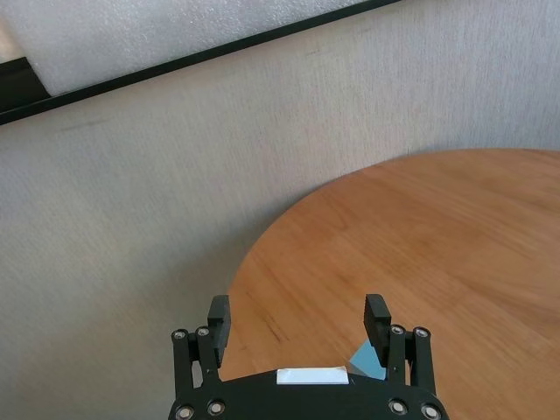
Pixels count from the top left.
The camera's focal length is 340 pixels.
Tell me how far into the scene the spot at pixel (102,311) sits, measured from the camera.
609 mm.
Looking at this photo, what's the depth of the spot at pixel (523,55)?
543 mm.
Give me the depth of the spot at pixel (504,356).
295 mm.
